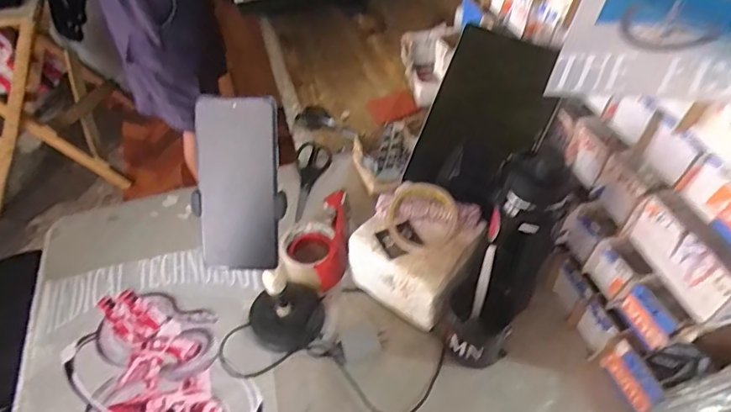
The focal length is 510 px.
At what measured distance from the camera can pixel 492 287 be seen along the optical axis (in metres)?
0.661

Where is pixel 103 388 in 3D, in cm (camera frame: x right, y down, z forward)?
(-35.5, 24.8, 69.1)

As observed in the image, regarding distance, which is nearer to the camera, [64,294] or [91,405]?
[91,405]

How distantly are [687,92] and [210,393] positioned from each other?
638 millimetres

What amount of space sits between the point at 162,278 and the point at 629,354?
0.671 m

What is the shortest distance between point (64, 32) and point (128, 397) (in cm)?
158.3

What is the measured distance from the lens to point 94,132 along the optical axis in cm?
222.9

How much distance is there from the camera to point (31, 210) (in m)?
2.158

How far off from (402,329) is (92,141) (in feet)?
6.813

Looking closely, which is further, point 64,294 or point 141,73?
point 141,73

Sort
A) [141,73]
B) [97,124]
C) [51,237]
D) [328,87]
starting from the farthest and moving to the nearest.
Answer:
[97,124]
[141,73]
[328,87]
[51,237]

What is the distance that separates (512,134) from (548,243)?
0.736 feet

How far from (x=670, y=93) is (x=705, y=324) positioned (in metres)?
0.262

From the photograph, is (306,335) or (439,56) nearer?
(306,335)

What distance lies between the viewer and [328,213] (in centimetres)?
84.4

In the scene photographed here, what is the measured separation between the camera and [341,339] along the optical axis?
71.7 cm

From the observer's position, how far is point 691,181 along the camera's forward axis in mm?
521

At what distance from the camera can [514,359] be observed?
68.9cm

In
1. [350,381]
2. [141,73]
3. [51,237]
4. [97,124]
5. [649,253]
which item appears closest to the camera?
[649,253]

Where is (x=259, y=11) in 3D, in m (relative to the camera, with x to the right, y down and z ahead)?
(-0.293, -0.537, 1.408)

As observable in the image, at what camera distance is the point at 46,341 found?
2.450 ft

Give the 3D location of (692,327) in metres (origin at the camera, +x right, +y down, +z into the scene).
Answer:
(0.347, 0.129, 0.541)

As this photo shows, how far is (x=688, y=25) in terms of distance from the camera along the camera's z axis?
0.462 meters
